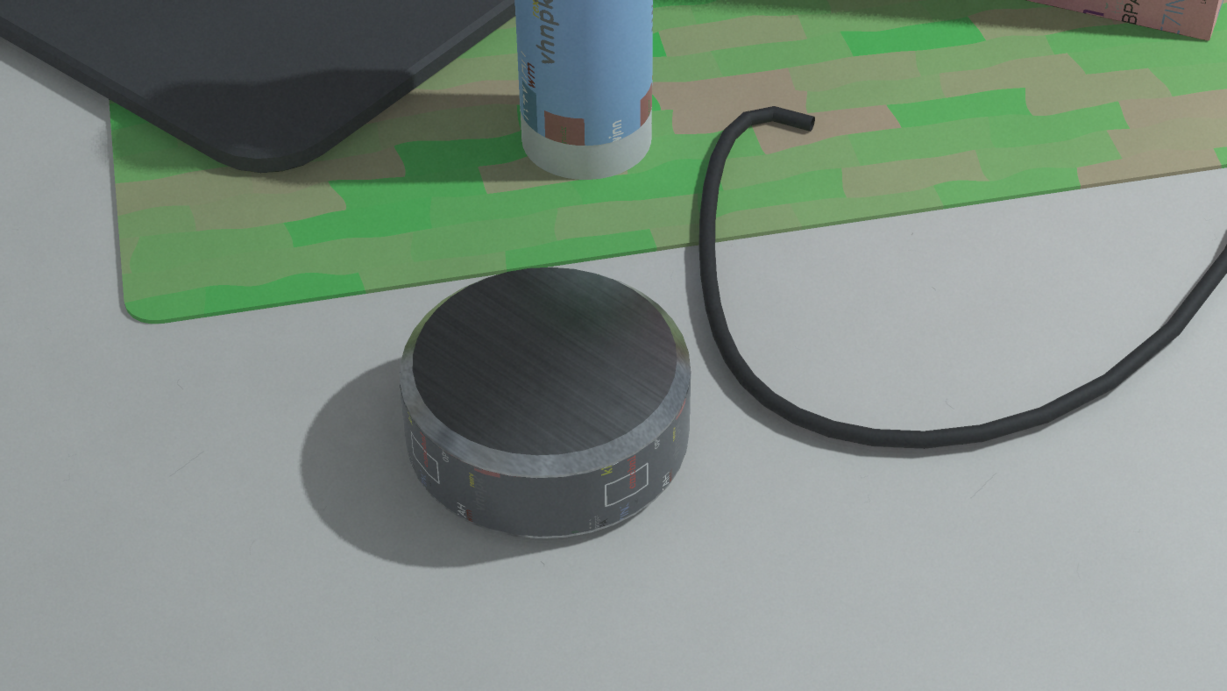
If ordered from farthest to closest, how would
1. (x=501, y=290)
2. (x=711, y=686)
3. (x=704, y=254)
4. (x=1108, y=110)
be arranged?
1. (x=1108, y=110)
2. (x=704, y=254)
3. (x=501, y=290)
4. (x=711, y=686)

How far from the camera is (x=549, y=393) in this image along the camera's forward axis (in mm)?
635

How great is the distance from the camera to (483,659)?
612mm

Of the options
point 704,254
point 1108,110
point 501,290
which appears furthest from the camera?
point 1108,110

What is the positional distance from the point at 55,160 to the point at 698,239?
0.225 m

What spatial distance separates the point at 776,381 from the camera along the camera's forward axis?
2.253 feet

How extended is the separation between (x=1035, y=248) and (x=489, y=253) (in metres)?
0.179

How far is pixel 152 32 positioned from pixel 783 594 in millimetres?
327

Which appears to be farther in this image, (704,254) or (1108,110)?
(1108,110)

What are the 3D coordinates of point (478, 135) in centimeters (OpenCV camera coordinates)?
(-4.7, -7.3, 77.0)

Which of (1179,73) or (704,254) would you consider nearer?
(704,254)

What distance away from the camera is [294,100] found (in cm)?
76.8

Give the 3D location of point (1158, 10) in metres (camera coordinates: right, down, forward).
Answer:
(0.197, -0.121, 0.803)

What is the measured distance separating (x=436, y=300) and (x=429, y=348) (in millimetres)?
67

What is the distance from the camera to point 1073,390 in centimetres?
67.4

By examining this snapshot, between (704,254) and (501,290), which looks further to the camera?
(704,254)

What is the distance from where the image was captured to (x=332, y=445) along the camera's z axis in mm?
669

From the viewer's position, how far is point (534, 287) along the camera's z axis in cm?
66.7

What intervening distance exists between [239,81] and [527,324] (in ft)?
0.594

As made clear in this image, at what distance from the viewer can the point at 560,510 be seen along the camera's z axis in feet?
2.065

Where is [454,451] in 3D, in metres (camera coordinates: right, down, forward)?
(-0.045, 0.030, 0.624)

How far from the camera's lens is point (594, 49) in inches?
28.11

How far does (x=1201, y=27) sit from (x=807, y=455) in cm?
25.3
